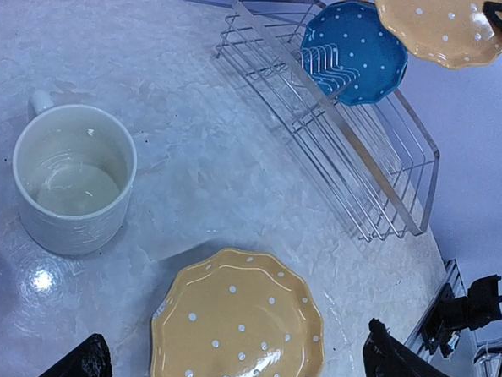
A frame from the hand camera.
[request] Considering only the image's vertical axis, to reach the yellow plate at (237, 337), which way does the cream mug need to move?
[reply] down
[request] Spatially speaking, is the cream mug on the right-hand side of the gripper? (yes/no)
[reply] no
[request] From the camera's view, does the cream mug sit to the right or to the left of the yellow plate at (237, 337)?
[reply] left
